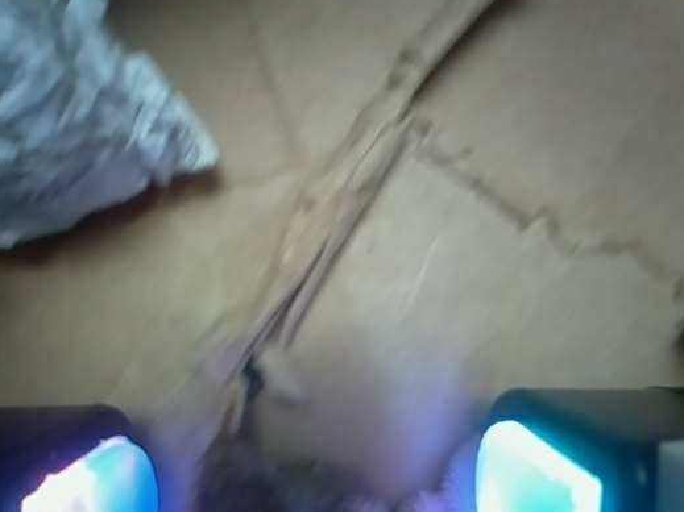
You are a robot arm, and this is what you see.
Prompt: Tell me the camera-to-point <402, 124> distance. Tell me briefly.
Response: 0.077 m, roughly.

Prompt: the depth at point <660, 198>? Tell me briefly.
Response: 0.078 m or so.

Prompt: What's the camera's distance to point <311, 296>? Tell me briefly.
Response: About 0.071 m.

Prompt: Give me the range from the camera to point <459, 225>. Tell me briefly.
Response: 0.075 m, roughly.

